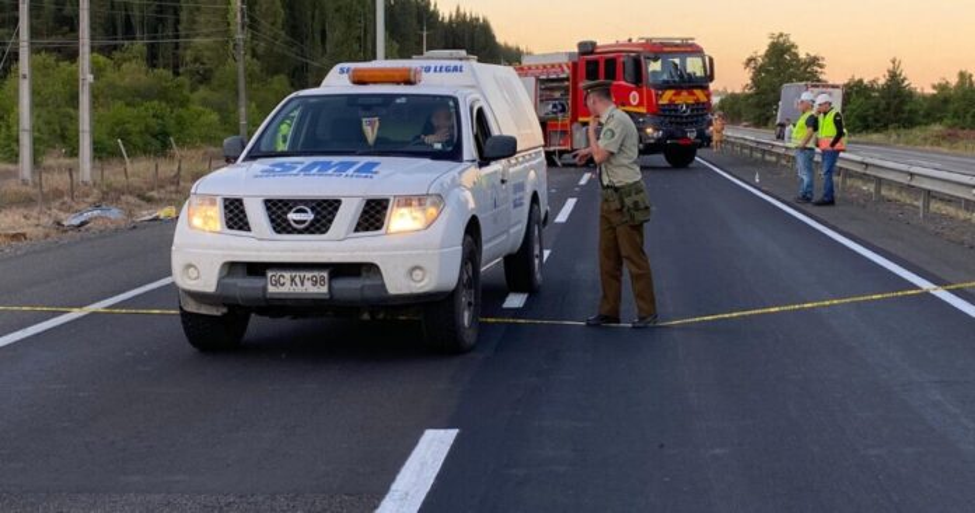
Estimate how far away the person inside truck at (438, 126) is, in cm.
885.2
